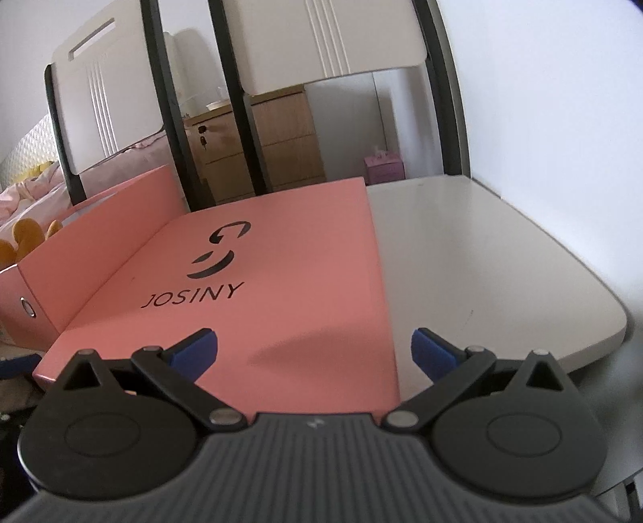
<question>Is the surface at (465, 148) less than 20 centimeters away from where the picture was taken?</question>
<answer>no</answer>
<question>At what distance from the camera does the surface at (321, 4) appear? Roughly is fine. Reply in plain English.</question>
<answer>I'd say 34 centimeters.</answer>
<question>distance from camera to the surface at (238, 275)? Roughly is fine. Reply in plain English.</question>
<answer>Its depth is about 23 centimeters.</answer>
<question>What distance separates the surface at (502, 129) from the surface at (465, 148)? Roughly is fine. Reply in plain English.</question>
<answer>Straight line: 13 centimeters.</answer>
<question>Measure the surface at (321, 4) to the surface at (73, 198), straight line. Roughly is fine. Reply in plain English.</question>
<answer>That's roughly 65 centimeters.</answer>
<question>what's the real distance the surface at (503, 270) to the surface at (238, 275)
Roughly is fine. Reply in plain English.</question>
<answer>Roughly 22 centimeters in a straight line.</answer>
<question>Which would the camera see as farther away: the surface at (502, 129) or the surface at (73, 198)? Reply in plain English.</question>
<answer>The surface at (73, 198) is farther.</answer>
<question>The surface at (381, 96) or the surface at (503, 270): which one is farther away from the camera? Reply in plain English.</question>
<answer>Looks like the surface at (381, 96).</answer>
